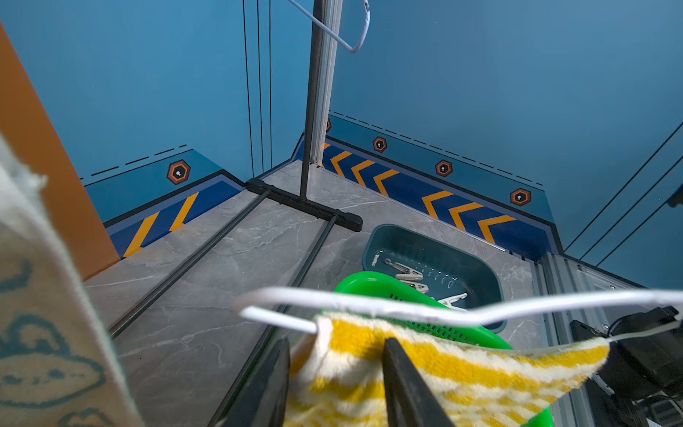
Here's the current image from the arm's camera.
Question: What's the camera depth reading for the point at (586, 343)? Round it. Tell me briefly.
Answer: Somewhere near 13 centimetres.

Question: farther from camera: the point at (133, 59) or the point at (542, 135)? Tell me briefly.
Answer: The more distant is the point at (542, 135).

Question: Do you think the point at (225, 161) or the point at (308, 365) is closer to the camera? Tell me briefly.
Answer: The point at (308, 365) is closest.

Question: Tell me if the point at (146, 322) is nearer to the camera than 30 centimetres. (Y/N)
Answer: N

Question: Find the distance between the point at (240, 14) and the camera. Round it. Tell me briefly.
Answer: 46 centimetres, roughly.

